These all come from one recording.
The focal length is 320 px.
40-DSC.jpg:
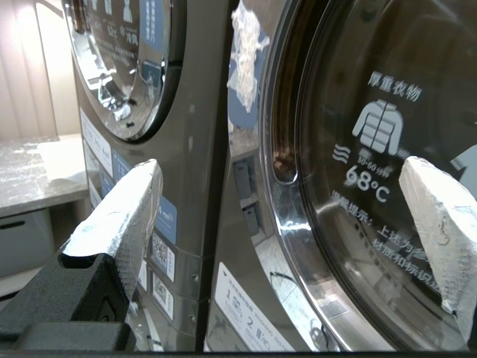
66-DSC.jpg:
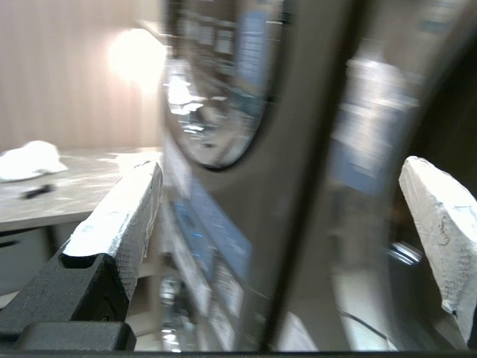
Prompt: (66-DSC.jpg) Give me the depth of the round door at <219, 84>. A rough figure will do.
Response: It's roughly 589 mm from the lens.

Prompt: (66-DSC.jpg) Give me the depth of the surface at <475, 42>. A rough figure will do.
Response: I'd say 191 mm.

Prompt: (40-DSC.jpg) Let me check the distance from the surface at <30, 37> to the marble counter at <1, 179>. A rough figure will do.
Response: ~567 mm

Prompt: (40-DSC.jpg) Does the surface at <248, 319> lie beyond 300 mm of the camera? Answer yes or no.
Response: yes

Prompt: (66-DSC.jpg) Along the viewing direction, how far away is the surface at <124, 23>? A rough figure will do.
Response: Depth: 1340 mm.

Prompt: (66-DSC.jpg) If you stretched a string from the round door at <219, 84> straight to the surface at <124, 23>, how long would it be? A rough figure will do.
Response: The distance is about 982 mm.

